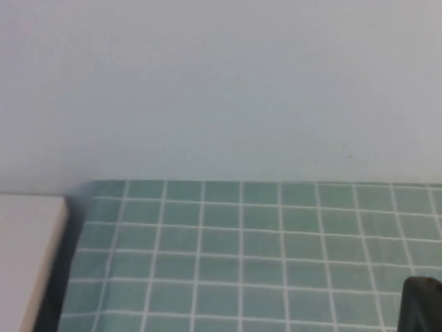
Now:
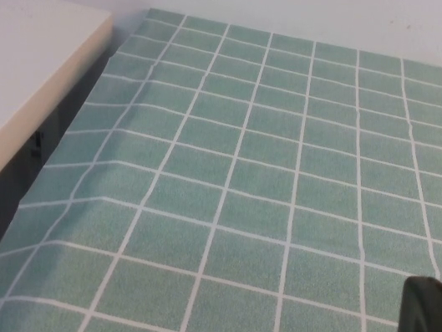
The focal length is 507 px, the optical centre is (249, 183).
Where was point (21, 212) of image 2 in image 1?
out of view
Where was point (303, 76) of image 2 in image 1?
[235, 231]
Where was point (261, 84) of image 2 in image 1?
[201, 253]
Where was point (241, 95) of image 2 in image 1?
[185, 274]
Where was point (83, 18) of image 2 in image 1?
[41, 214]
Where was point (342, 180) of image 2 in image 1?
out of view
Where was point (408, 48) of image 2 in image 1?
[321, 173]
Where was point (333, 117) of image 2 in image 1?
[263, 278]
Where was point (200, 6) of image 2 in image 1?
[138, 171]
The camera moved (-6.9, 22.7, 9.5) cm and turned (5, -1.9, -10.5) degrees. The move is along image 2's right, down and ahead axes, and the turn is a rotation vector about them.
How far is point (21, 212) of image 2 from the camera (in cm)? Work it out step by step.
Same point in image 1: out of view, so can't triangulate
Depth ~ 32.4 cm
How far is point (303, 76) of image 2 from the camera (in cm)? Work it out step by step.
Same point in image 1: (235, 231)
Lens distortion: small
Corrected for the turn = (235, 231) rotated by (-5, 1.9, 10.5) degrees = (239, 274)
Shift in y = 274 - 76 = 198 px
Pixels from centre = 274 - 183 = 91 px
Depth = (focal length * move down - pixels from centre * move ahead) / shift = (507 * 22.7 - 91 * 9.5) / 198 = (11508.9 - 864.5) / 198 = 10644.4 / 198 = 53.8 cm
